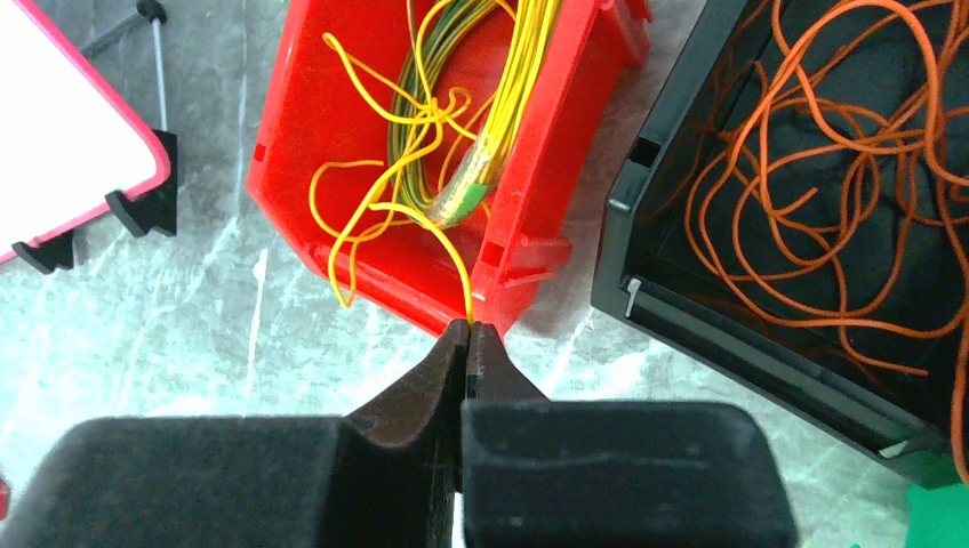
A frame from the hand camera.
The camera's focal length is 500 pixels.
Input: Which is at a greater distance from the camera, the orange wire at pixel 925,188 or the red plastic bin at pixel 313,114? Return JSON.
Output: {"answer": "red plastic bin"}
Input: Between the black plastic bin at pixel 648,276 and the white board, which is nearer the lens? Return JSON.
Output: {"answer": "black plastic bin"}
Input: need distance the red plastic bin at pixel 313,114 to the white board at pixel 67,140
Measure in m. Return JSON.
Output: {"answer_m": 0.188}
